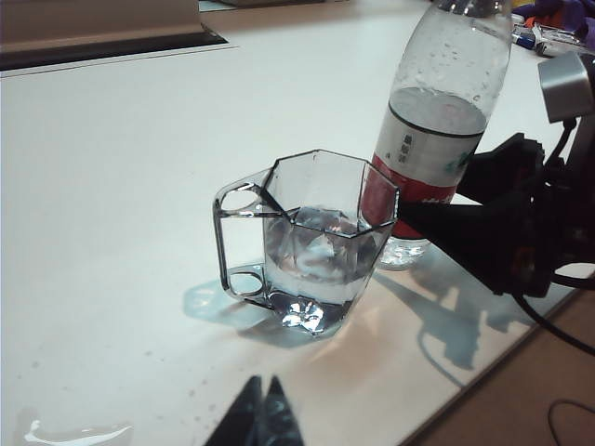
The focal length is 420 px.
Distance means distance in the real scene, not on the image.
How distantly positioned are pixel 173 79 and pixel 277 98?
13.4 cm

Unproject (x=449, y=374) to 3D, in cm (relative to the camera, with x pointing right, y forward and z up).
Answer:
(9.5, 28.0, -9.9)

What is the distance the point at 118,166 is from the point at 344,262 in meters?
0.263

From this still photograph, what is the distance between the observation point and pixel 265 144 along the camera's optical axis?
1.499ft

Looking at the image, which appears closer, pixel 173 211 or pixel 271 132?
pixel 173 211

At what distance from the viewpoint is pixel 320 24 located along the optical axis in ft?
2.579

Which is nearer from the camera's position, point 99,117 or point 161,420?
point 161,420

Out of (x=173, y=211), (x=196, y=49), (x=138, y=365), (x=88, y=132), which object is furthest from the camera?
(x=196, y=49)

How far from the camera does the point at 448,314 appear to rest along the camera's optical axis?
31.7 centimetres

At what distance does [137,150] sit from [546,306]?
390mm

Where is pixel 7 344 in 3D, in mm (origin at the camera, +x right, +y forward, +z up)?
(-179, 254, -72)

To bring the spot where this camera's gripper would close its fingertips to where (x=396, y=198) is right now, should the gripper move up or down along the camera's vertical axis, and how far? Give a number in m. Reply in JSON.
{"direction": "up", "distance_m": 0.053}

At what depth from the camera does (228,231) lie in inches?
13.77

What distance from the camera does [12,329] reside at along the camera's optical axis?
0.262 m

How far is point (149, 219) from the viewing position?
1.144 ft

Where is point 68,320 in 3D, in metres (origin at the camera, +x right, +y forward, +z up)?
(-0.152, 0.272, -0.062)

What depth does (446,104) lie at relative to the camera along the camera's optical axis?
0.245 m

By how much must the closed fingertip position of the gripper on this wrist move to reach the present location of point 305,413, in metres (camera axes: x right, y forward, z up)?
(0.009, 0.153, -0.073)

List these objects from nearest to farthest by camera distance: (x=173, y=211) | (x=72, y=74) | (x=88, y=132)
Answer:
(x=173, y=211) → (x=88, y=132) → (x=72, y=74)

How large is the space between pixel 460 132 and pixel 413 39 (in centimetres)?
6.1

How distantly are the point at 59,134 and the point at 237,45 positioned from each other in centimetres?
32.8

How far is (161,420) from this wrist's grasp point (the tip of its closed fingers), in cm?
17.2

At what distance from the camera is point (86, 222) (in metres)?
0.337

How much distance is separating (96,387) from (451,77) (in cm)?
26.8

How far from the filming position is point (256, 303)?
284mm

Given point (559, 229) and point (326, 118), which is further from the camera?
point (326, 118)

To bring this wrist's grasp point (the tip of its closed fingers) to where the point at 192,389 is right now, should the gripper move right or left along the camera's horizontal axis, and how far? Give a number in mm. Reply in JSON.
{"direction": "left", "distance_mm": 57}
